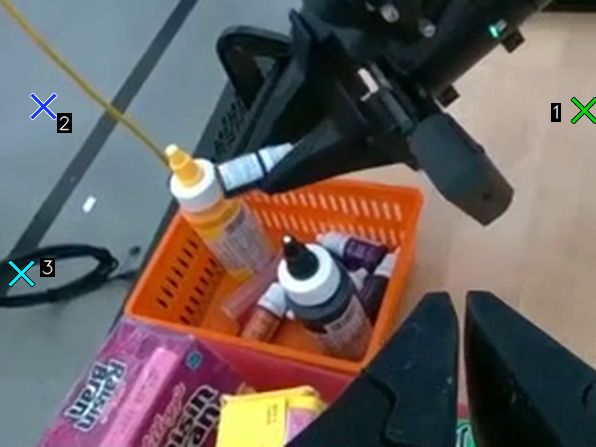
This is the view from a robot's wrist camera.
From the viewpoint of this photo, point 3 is 1.66 meters away.
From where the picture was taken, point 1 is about 0.43 meters away.
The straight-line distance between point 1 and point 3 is 1.50 meters.
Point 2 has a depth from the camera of 2.09 meters.
